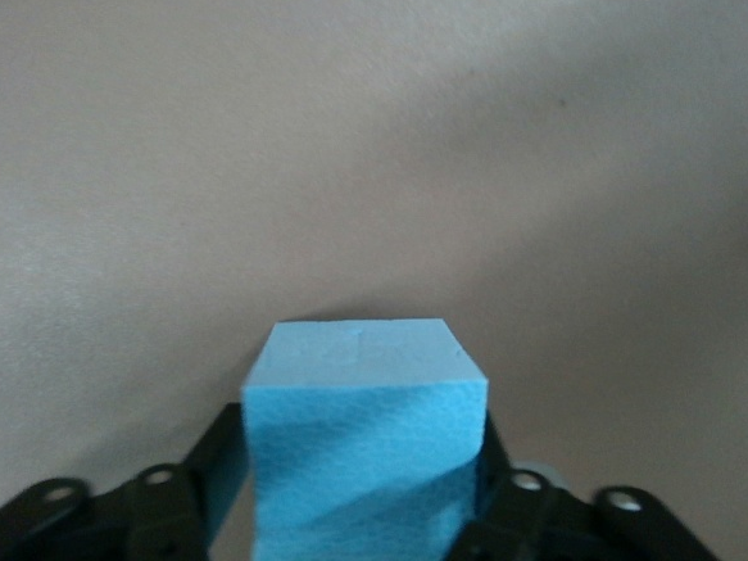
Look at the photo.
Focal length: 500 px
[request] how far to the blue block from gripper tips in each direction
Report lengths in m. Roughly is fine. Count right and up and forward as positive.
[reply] [0.00, 0.03, -0.04]
